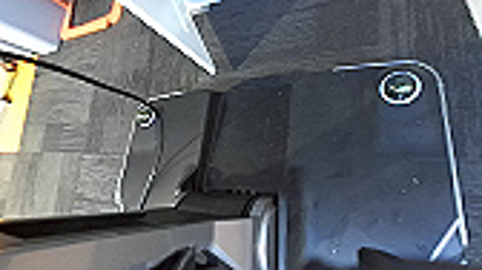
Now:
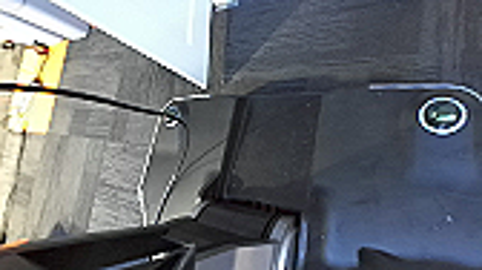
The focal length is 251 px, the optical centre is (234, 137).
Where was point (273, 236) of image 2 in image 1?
[253, 213]
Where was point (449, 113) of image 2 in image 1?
[404, 84]
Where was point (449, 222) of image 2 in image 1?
[415, 184]
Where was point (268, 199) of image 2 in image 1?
[247, 185]
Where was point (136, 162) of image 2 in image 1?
[114, 172]
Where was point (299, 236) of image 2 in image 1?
[279, 214]
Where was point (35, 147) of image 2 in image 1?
[6, 168]
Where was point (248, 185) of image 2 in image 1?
[227, 174]
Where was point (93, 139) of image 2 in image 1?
[67, 153]
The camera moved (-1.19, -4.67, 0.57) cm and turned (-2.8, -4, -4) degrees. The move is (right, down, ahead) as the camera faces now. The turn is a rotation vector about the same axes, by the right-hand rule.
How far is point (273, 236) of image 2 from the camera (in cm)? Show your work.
Match in image 1: (253, 213)
Lens distortion: small
Corrected for the turn = (253, 213) rotated by (2.8, 4, 4) degrees = (265, 202)
Parallax in y = 202 - 236 = -34 px
Pixels from centre = 202 - 137 = 65 px
Depth = (focal length * move down - pixels from centre * move ahead) / parallax = (251 * (-4.67) - 65 * 0.57) / (-34) = (-1172.17 - 37.05) / (-34) = -1209.22 / (-34) = 35.6 cm
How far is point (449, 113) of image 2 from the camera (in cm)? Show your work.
Match in image 1: (404, 84)
Lens distortion: small
Corrected for the turn = (404, 84) rotated by (2.8, 4, 4) degrees = (437, 81)
Parallax in y = 81 - 113 = -32 px
Pixels from centre = 81 - 137 = -56 px
Depth = (focal length * move down - pixels from centre * move ahead) / parallax = (251 * (-4.67) - (-56) * 0.57) / (-32) = (-1172.17 - (-31.92)) / (-32) = -1140.25 / (-32) = 35.6 cm
